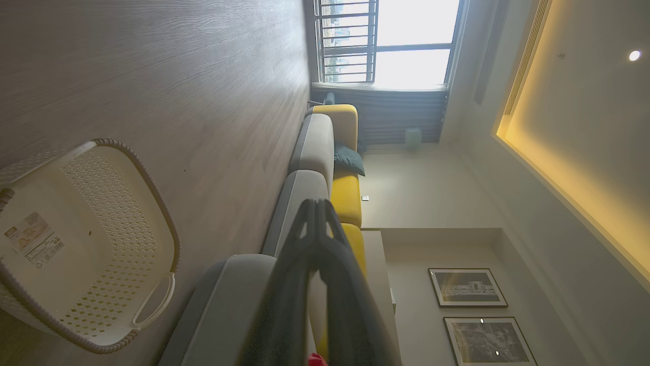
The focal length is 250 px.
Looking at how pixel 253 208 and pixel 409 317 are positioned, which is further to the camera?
pixel 409 317

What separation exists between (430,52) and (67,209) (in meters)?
4.217

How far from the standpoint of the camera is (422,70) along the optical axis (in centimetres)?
372.1

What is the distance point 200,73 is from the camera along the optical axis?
0.844 metres

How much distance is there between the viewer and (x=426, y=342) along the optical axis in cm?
183.9

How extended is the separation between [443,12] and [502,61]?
40.73 inches

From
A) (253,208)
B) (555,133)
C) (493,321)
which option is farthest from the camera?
(555,133)

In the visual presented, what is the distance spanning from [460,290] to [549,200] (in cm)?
118.2

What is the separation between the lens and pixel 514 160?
2.661m

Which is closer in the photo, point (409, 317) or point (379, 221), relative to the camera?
point (409, 317)

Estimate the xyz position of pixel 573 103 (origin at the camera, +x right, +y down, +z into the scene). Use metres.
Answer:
(2.409, -0.693, 2.261)

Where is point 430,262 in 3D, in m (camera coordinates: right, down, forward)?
(1.057, 0.848, 2.404)

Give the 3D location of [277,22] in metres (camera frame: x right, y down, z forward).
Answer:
(-0.330, -1.115, 1.787)

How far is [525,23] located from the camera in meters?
2.603

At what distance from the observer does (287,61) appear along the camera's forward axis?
2087 mm

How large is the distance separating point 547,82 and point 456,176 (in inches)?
53.70

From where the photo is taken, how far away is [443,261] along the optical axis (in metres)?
2.396

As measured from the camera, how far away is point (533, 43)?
2.628m

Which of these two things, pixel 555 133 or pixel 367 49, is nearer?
pixel 555 133

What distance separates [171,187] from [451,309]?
7.478ft

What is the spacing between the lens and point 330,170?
2178 mm

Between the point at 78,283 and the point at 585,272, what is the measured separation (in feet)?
9.527

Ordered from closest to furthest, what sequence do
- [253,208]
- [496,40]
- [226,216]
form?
[226,216], [253,208], [496,40]
